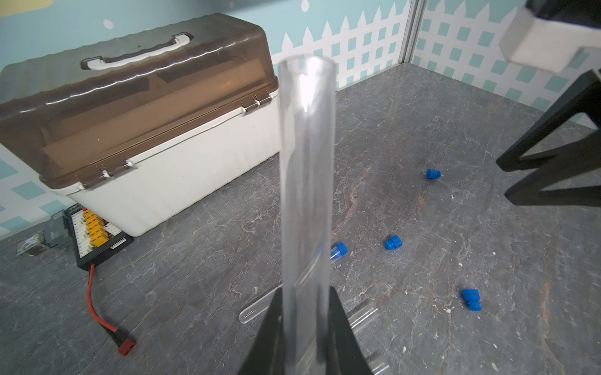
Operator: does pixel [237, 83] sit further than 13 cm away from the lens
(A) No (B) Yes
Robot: B
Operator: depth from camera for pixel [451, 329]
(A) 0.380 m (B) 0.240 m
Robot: B
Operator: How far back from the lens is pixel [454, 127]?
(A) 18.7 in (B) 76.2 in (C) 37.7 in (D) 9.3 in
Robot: A
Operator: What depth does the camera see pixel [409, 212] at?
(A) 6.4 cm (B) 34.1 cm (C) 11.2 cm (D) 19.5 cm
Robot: B
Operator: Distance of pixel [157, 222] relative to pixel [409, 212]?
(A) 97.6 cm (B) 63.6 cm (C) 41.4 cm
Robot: C
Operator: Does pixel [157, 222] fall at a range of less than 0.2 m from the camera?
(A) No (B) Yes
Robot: A
